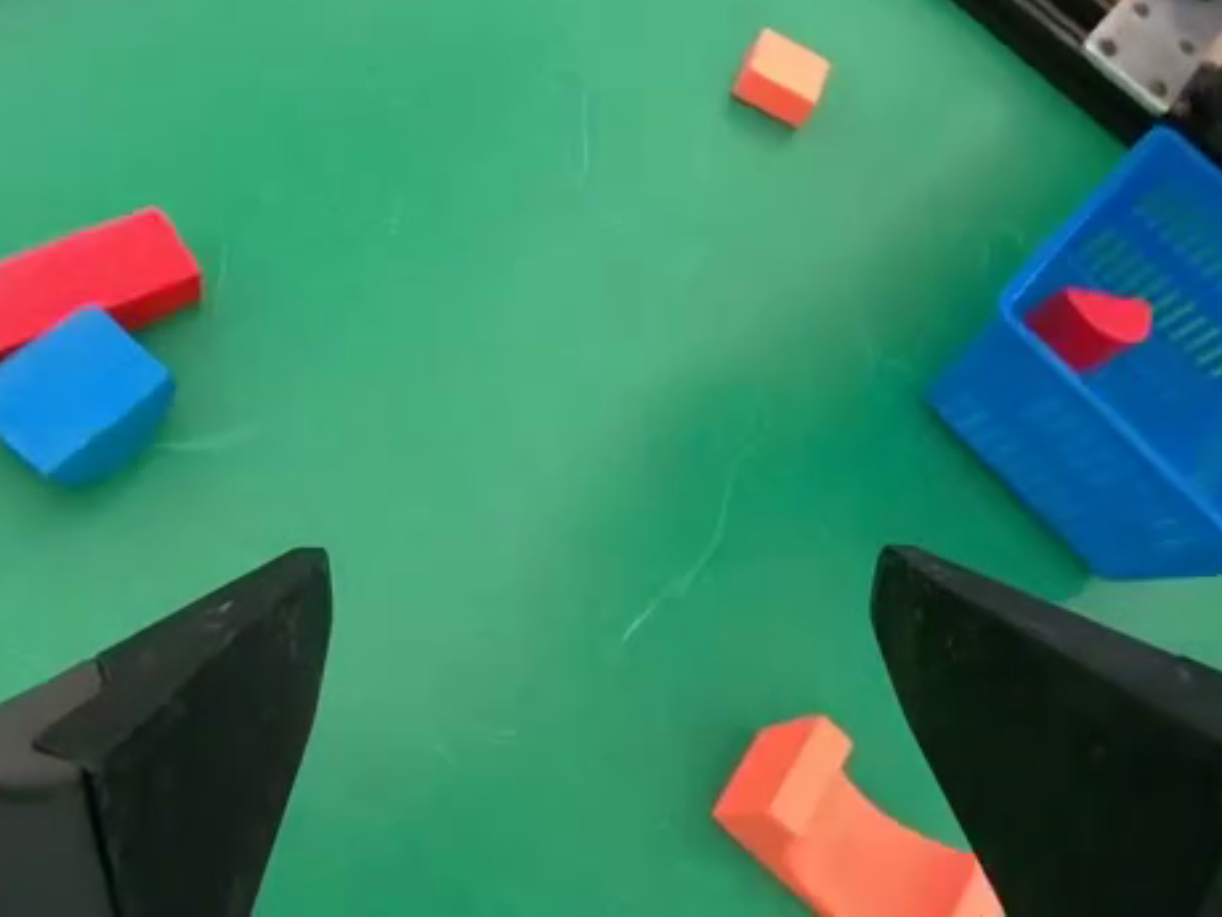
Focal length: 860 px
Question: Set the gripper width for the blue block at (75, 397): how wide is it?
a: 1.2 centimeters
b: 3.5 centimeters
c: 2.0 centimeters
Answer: b: 3.5 centimeters

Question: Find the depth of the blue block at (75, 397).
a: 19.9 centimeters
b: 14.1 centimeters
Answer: a: 19.9 centimeters

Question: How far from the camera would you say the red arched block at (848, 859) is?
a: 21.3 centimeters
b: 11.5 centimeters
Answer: a: 21.3 centimeters

